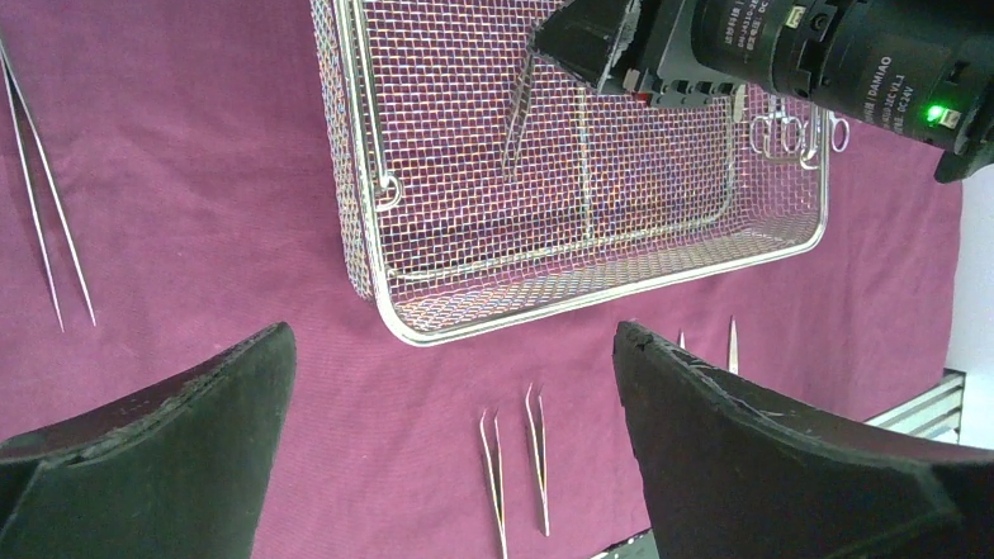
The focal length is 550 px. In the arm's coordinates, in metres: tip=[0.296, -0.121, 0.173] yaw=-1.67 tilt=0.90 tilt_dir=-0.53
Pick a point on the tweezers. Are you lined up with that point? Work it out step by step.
Tweezers: at (18, 104)
Going straight down, the gripper lands at: (316, 278)
Error right in the image ~ -0.123 m
Error up in the image ~ 0.080 m
Image right, in the arm's axes = (cos(yaw), sin(yaw)) = (cos(-1.67), sin(-1.67)) = (-0.099, -0.995)
Image up, in the arm's axes = (-sin(yaw), cos(yaw)) = (0.995, -0.099)
Move = error right * image right + error up * image up = -0.123 * (-0.099, -0.995) + 0.080 * (0.995, -0.099) = (0.092, 0.114) m
Target = tip + move = (0.296, -0.121) + (0.092, 0.114) = (0.388, -0.007) m
Distance to move = sqrt(0.092**2 + 0.114**2) = 0.146 m
Lined up (within 0.02 m)? 0.146 >= 0.02, so no
